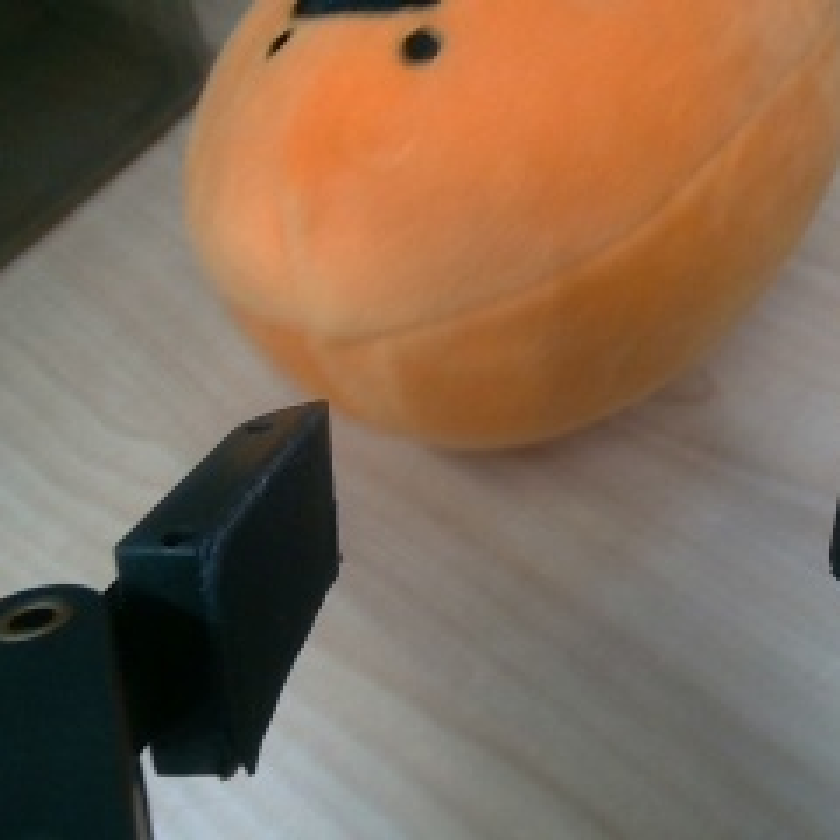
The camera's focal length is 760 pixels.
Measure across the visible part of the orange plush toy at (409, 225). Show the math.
True span ≈ 11.7 cm
Edge pixels: (190, 225), (806, 225)
Span in the image = 806 - 190 = 616 px
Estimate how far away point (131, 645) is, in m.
0.07
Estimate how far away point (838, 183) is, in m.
0.22
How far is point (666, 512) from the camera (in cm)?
17.4
